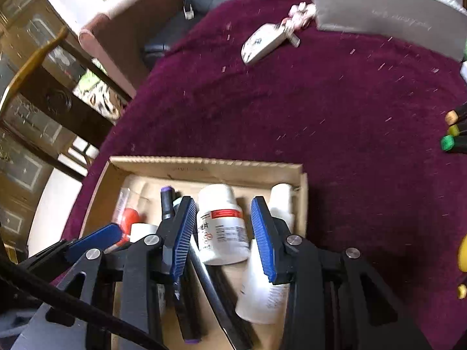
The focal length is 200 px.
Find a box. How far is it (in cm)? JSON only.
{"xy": [250, 179], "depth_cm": 14.3}
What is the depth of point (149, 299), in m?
0.05
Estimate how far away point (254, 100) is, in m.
0.21
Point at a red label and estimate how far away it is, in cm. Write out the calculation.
Location: (223, 212)
Endpoints: (210, 214), (241, 213)
Span in pixels = sqrt((241 - 210)^2 + (214 - 213)^2) = 31 px
Physical span ≈ 2.1 cm
Depth = focal length * physical span / span in pixels = 200 * 2.1 / 31 = 13.5 cm
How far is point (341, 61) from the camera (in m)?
0.19
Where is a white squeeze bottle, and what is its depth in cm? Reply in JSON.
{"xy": [261, 301], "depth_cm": 8.8}
